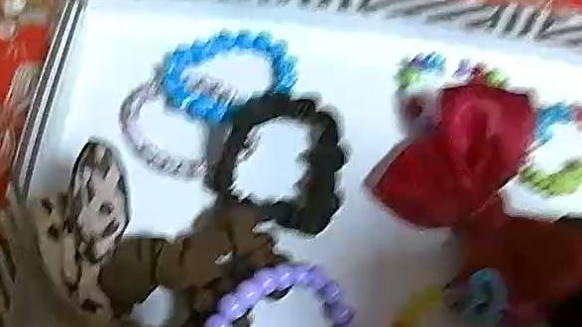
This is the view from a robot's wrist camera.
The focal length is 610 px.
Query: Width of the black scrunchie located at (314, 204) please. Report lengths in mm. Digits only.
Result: 53
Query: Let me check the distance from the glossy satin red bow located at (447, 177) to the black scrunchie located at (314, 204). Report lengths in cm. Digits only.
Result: 6.1
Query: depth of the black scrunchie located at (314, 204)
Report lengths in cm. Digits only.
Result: 26.5
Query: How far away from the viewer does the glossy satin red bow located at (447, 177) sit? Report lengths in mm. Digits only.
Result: 265
